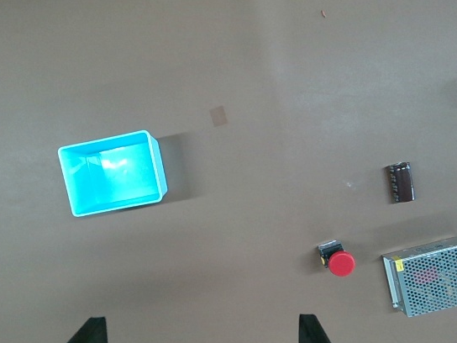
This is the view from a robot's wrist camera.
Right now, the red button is 36.7 cm from the gripper tips.
